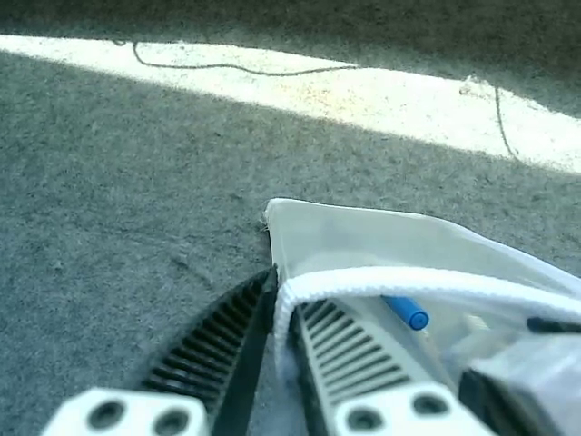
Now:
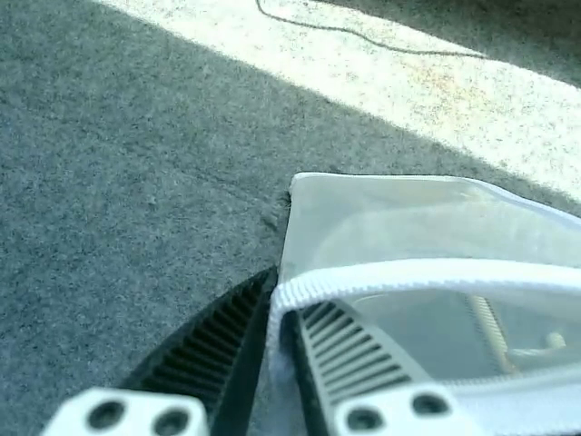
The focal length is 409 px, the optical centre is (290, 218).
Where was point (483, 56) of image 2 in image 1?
[355, 66]
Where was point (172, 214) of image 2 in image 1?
[81, 274]
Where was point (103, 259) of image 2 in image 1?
[16, 335]
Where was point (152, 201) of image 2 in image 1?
[58, 265]
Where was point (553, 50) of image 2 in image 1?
[417, 49]
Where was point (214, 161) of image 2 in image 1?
[116, 213]
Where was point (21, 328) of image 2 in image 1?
out of view
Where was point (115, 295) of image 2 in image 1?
[34, 369]
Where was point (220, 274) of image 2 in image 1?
[139, 324]
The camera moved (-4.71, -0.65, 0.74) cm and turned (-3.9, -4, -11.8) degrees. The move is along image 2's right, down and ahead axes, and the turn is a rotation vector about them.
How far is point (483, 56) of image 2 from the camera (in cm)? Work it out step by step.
Same point in image 1: (355, 66)
Lens distortion: small
Corrected for the turn = (355, 66) rotated by (3.9, 4, 11.8) degrees = (421, 51)
Parallax in x = 421 - 483 = -62 px
Pixels from centre = 421 - 290 = 131 px
Depth = (focal length · move right - pixels from centre · move ahead) / parallax = (409 · (-4.71) - 131 · 0.74) / (-62) = (-1926.39 - 96.94) / (-62) = -2023.33 / (-62) = 32.6 cm
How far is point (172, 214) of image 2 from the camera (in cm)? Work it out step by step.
Same point in image 1: (81, 274)
Lens distortion: small
Corrected for the turn = (81, 274) rotated by (3.9, 4, 11.8) degrees = (112, 205)
Parallax in x = 112 - 172 = -60 px
Pixels from centre = 112 - 290 = -178 px
Depth = (focal length · move right - pixels from centre · move ahead) / parallax = (409 · (-4.71) - (-178) · 0.74) / (-60) = (-1926.39 - (-131.72)) / (-60) = -1794.67 / (-60) = 29.9 cm
